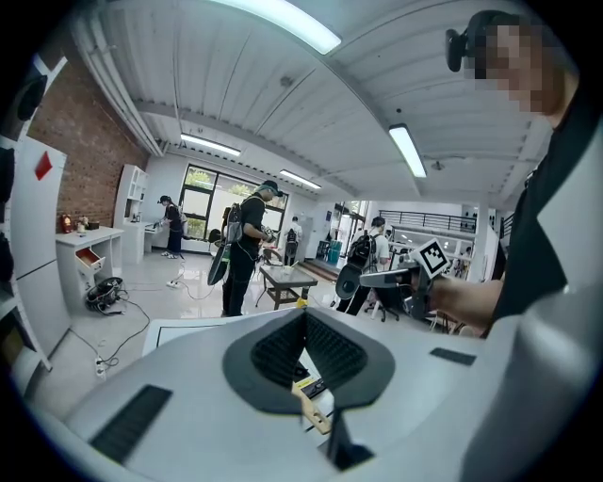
From the point at [407, 323], how far is the point at [324, 236] (m)? Round it.
Answer:
3.8 meters
i need the depth for the point at [319, 194]
(in m) Round it.
Answer:
5.0 meters
What's the camera depth reading for the point at [340, 154] (m)? Round it.
Answer:
2.5 meters
camera-to-point at [265, 171] minus camera-to-point at [332, 290] (m)? Round it.
Answer:
0.9 meters
